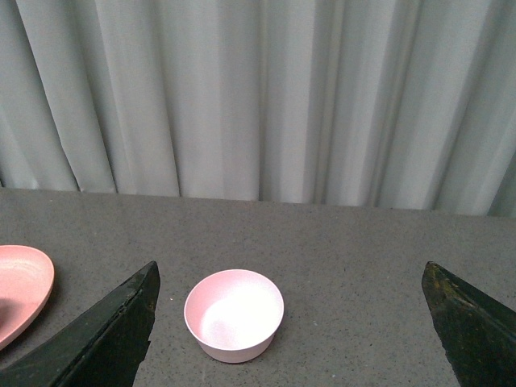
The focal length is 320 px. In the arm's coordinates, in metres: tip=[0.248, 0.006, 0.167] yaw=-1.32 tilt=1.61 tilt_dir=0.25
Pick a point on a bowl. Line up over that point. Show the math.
Bowl: at (234, 308)
Where the gripper would land: below the picture
Error right in the picture ≈ -0.047 m
Error up in the picture ≈ 0.241 m
Picture right, in the arm's axes = (cos(yaw), sin(yaw)) = (cos(-1.32), sin(-1.32)) = (0.248, -0.969)
Picture up, in the arm's axes = (-sin(yaw), cos(yaw)) = (0.969, 0.248)
Move = error right × picture right + error up × picture up = -0.047 × (0.248, -0.969) + 0.241 × (0.969, 0.248) = (0.222, 0.105) m
Target = tip + move = (0.248, 0.006) + (0.222, 0.105) = (0.470, 0.111) m
Distance to move = √(0.222² + 0.105²) = 0.246 m
Lined up before the move (within 0.02 m)? 0.246 ≥ 0.02, so no
